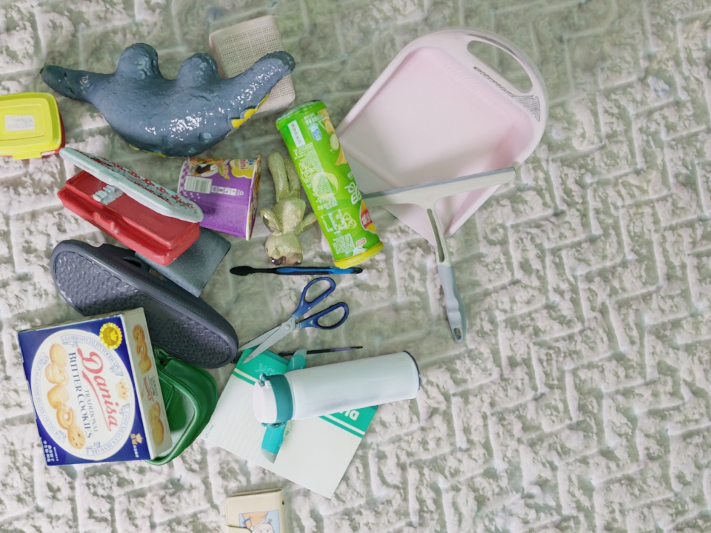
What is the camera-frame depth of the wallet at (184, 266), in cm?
89.0
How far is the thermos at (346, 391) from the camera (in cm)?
91.0
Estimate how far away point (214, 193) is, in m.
0.84
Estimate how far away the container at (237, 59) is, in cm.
90.3
